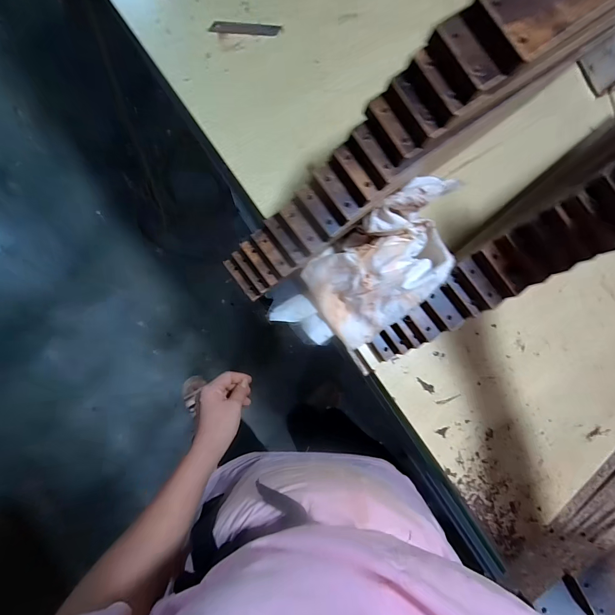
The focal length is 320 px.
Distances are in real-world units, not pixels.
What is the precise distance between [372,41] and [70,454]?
1437 millimetres

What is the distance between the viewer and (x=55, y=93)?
1280 millimetres

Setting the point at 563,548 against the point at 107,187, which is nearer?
the point at 563,548

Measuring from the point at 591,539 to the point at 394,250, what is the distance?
0.42 m

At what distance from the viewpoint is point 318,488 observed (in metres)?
0.33

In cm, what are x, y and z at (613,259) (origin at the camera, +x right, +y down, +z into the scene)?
(45.2, -7.1, 46.8)

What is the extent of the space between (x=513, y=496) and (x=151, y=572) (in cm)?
44.6

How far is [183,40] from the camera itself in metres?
0.44

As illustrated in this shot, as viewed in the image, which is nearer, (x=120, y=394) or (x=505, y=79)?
(x=505, y=79)

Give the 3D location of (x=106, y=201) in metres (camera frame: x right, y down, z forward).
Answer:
(-0.858, -0.452, 1.350)

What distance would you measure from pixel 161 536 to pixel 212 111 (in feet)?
1.69

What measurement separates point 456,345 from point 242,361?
2.961 feet

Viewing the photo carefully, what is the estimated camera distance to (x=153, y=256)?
122.8cm

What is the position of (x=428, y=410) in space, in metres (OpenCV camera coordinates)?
(0.163, 0.139, 0.426)

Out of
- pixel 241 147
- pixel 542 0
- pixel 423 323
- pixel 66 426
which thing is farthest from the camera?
pixel 66 426

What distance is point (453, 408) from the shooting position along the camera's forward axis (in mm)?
430

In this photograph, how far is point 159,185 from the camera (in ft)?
3.90

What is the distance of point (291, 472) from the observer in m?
0.37

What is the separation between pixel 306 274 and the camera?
0.40m

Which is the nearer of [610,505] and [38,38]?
[610,505]

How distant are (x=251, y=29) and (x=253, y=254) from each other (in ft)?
1.14

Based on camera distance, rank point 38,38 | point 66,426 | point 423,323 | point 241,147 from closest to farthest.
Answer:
1. point 423,323
2. point 241,147
3. point 66,426
4. point 38,38

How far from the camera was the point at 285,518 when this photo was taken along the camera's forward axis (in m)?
0.32
